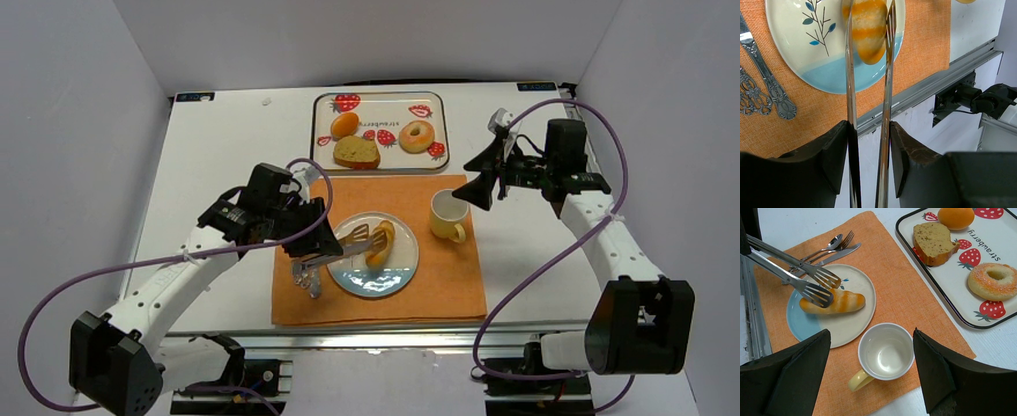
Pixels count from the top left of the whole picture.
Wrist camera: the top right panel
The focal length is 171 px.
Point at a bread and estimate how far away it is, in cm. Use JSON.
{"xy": [868, 30], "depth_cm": 21.2}
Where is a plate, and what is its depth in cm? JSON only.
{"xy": [805, 48], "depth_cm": 21.9}
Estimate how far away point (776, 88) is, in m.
0.219
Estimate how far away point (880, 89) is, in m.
0.328
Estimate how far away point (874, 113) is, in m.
0.350
